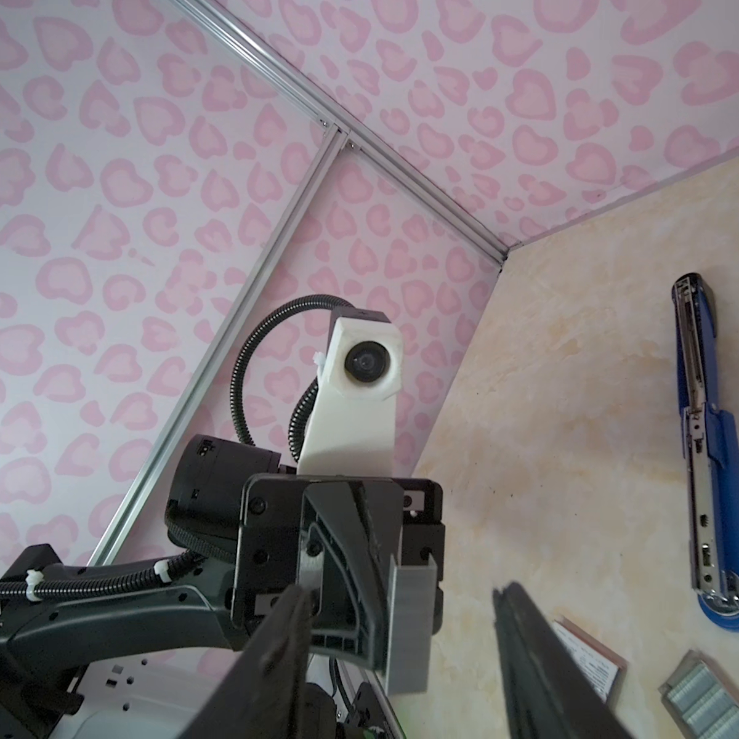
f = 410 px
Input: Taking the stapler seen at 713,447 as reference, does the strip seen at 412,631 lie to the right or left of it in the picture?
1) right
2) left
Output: 2
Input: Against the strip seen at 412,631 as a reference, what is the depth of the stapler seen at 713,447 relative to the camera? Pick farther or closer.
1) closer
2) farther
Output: 2
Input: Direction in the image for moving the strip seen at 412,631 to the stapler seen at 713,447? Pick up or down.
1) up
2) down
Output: 1
